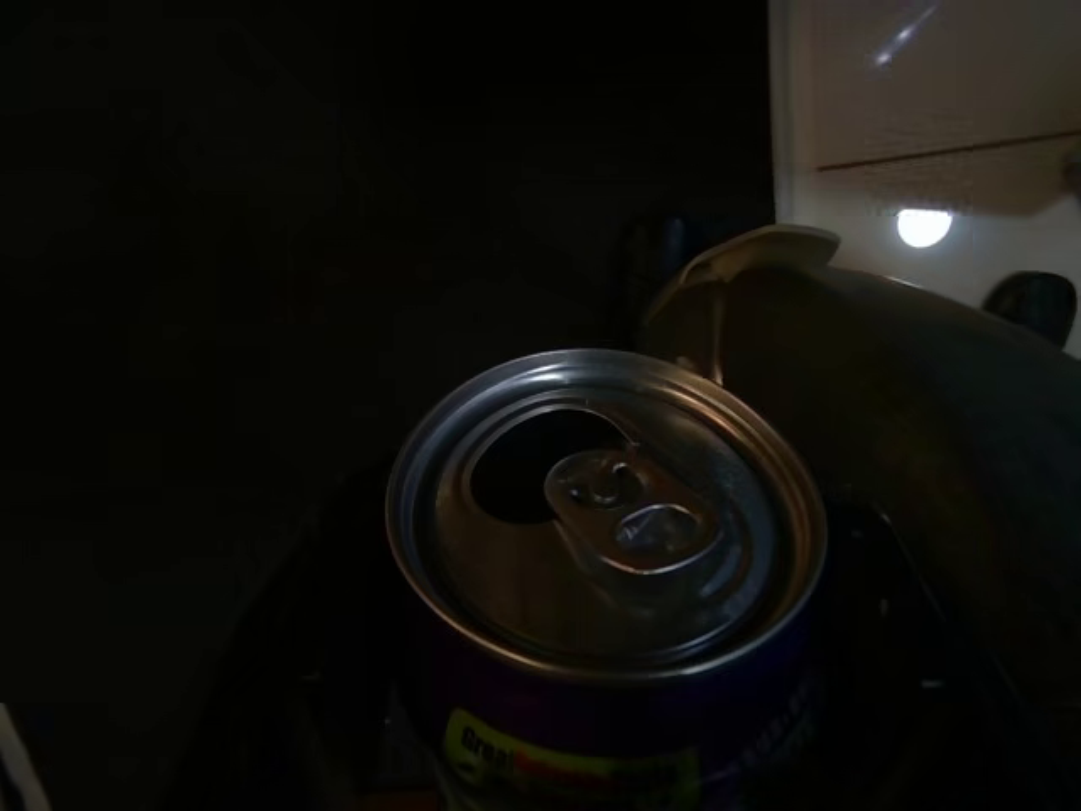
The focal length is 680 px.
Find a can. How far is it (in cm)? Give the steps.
Pixel: (605, 531)
Edges: (407, 580), (818, 580)
Size in pixels = 818 - 407 = 411 px
Real size ≈ 4.4 cm
Depth = focal length * real size / size in pixels = 680 * 4.4 / 411 = 7.3 cm
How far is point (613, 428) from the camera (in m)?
0.091
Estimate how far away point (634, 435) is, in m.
0.090
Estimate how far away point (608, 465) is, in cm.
8.5
